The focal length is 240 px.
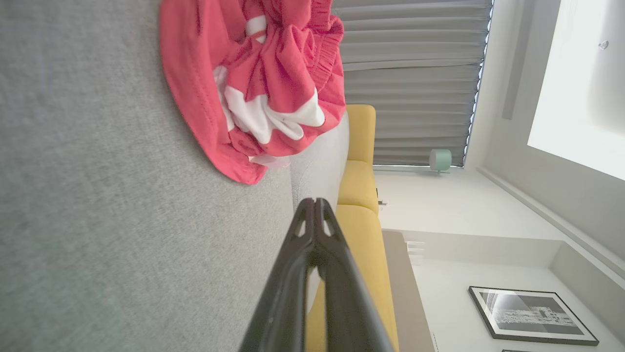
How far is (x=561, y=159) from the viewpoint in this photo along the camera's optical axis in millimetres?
2152

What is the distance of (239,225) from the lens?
0.22 metres

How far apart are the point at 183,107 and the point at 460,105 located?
4015mm

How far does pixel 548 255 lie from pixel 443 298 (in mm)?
1051

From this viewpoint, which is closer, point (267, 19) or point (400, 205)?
point (267, 19)

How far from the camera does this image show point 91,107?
98mm

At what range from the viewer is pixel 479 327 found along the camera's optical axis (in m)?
1.46

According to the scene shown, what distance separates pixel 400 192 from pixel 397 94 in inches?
60.71

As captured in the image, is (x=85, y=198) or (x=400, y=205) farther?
(x=400, y=205)

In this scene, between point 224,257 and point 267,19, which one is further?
point 224,257

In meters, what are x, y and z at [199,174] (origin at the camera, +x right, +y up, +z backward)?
(-0.079, 0.008, -0.166)

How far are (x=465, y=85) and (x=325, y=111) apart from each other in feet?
12.77

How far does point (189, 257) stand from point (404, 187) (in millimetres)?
3037

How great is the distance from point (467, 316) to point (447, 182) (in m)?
1.94

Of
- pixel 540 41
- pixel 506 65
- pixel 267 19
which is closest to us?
pixel 267 19

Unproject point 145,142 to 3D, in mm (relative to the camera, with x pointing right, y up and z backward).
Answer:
(-89, 24, -124)

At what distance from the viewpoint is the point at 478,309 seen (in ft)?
5.20

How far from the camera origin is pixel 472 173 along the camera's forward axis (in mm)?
3394

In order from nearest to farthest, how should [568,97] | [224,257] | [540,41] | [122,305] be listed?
[122,305]
[224,257]
[568,97]
[540,41]

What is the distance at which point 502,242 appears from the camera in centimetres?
191.5

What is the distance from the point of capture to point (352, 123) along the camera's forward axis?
9.247 ft

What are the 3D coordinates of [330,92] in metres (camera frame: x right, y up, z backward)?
(0.018, 0.097, -0.244)

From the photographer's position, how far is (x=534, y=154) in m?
2.49
